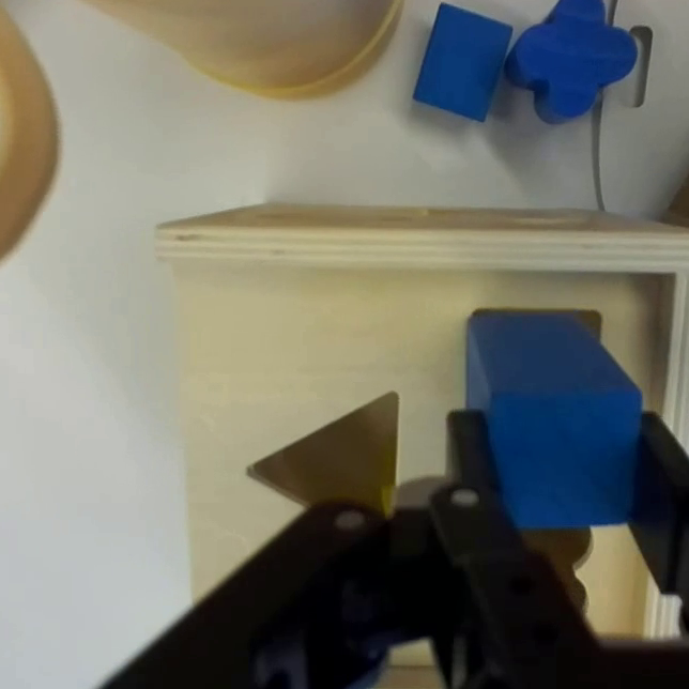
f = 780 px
How wide does the blue rectangular block seen at (544,360) measure? Measure in inches. Number only.
1.2
Not the pixel distance, the real one: how far is the blue clover-shaped block seen at (573,54) from the small blue block seen at (463,63)? Measure in inches. Number only.
1.7
closer one? the blue rectangular block seen at (544,360) / the blue clover-shaped block seen at (573,54)
blue rectangular block
